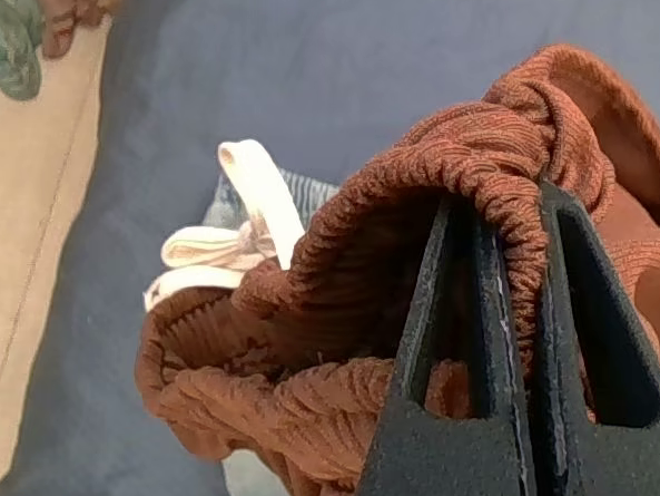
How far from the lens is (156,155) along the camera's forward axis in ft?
2.088

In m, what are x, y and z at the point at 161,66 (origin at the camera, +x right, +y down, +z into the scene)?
(-0.144, -0.161, 0.662)

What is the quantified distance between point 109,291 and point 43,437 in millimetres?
115

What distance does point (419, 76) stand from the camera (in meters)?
0.701

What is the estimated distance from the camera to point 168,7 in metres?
0.683

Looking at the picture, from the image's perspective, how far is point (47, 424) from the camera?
57.4 cm

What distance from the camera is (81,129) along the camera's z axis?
4.108ft

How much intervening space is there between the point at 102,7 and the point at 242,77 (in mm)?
799

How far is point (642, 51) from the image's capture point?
804mm

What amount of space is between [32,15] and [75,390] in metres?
0.909

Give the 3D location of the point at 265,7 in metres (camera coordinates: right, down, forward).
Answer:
(-0.058, -0.225, 0.686)

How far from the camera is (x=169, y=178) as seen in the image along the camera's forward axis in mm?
627

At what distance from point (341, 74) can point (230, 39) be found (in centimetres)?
10.3

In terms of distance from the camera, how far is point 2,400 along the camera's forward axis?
1109 mm

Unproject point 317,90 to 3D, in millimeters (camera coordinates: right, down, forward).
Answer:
(-9, -144, 666)

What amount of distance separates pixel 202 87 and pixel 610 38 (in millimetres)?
471

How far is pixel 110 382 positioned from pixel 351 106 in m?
0.308

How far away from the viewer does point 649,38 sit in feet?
2.673
